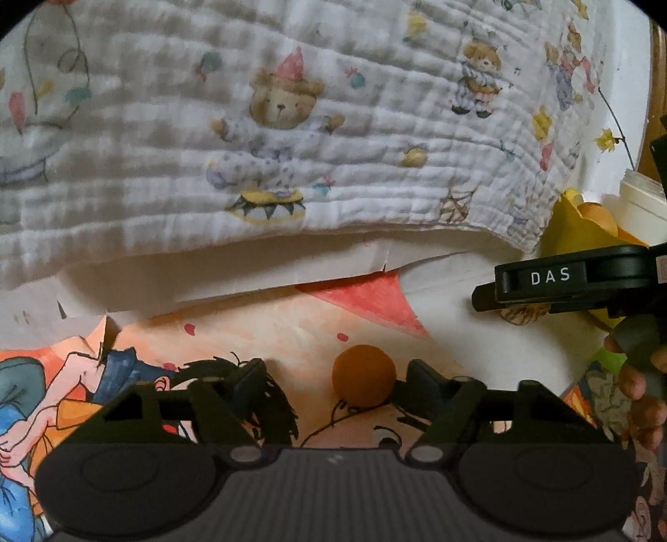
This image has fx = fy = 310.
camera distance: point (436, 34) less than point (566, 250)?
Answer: yes
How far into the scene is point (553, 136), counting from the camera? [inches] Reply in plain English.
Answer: Roughly 7.3 in from the viewpoint.
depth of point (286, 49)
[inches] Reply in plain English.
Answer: Roughly 3.7 in from the viewpoint.
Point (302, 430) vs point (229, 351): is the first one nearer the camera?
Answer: yes
